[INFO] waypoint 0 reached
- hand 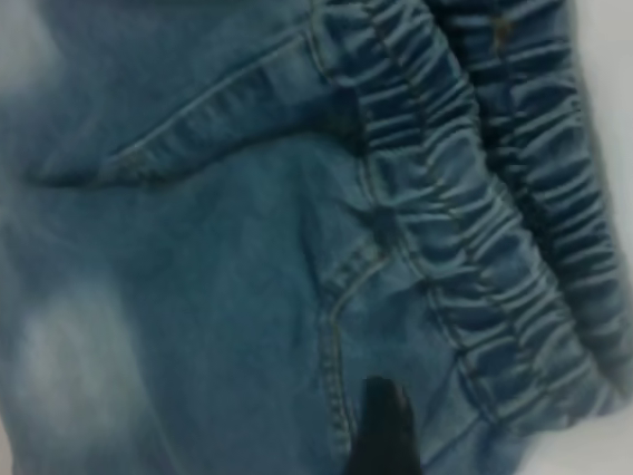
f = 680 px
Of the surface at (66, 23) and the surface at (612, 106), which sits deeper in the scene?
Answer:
The surface at (66, 23)
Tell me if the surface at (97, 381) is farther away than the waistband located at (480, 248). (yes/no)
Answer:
Yes
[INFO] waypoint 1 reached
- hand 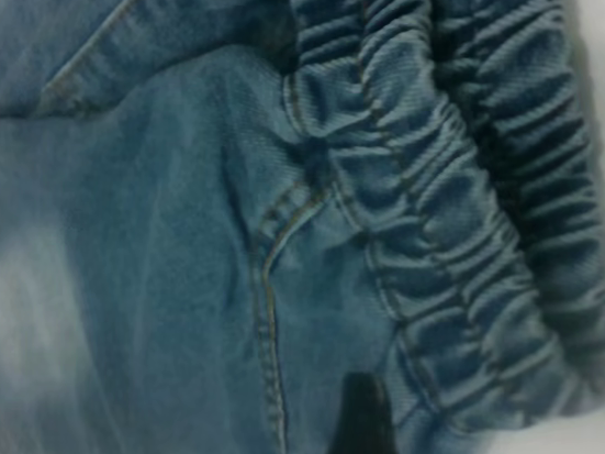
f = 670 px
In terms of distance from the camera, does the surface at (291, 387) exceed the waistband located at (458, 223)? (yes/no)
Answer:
Yes
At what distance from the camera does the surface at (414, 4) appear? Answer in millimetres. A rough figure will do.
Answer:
153 millimeters
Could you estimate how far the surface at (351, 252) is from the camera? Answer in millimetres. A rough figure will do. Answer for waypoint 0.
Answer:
238 millimeters
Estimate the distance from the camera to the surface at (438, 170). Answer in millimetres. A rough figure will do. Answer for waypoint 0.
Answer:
205 millimeters
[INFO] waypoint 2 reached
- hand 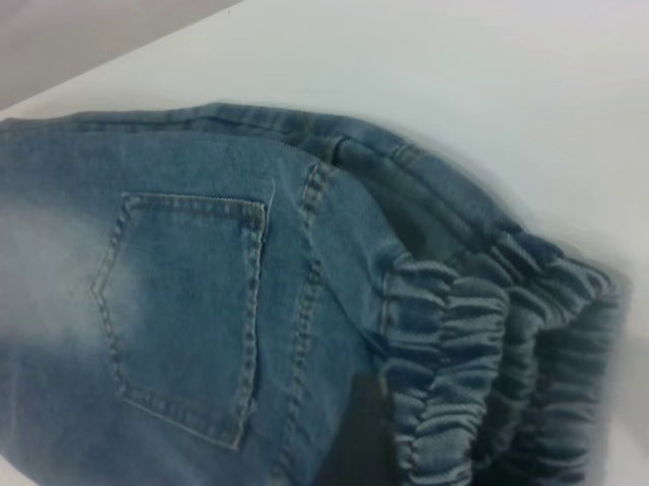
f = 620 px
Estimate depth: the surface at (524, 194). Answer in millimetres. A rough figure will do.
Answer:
236 millimeters
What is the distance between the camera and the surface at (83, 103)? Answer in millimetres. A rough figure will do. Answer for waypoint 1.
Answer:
291 millimeters
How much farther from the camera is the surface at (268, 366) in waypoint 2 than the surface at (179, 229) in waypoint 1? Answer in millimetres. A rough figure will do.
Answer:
44 millimeters
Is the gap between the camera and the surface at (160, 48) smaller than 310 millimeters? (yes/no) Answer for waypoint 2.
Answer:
No
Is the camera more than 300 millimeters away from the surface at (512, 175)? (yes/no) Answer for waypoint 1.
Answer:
No
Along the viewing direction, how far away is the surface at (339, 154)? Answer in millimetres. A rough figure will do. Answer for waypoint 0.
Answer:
228 millimeters
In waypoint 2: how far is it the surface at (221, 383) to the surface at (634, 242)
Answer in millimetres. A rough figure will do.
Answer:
197 millimeters
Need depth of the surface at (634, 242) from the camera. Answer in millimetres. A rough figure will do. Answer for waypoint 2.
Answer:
207 millimeters
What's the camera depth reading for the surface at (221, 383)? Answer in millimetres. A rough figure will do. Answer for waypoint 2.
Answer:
309 millimeters
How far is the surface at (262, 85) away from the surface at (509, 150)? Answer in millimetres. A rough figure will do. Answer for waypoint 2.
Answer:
162 millimeters
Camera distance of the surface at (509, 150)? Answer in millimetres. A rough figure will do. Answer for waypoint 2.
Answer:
244 millimeters
